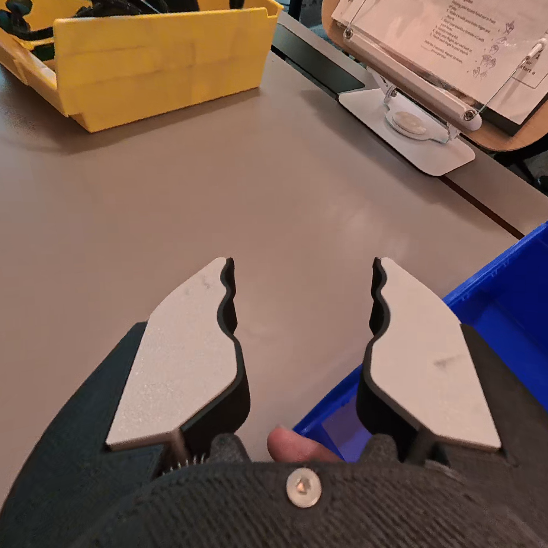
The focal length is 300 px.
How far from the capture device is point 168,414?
6.7 centimetres

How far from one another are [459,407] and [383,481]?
2.7 cm

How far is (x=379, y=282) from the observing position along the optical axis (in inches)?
4.52

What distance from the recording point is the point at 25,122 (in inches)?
13.16

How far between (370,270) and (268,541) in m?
0.286

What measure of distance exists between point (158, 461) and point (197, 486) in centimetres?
1.2

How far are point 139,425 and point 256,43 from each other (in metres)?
0.481

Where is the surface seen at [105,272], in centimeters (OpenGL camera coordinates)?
(-13.2, 0.1, -25.5)

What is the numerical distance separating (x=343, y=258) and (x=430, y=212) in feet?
0.558

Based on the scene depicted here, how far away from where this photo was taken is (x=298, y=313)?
264 mm

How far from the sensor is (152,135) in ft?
1.184

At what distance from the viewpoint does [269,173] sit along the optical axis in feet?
1.196

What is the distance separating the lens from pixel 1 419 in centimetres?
19.1

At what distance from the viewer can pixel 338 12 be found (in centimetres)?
39.7

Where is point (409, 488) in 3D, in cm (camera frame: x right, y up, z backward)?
(2.3, -3.6, -4.7)

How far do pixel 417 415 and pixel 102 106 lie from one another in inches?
15.36

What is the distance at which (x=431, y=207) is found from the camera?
1.283ft

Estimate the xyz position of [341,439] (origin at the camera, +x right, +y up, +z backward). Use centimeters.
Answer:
(5.0, -11.9, -20.9)
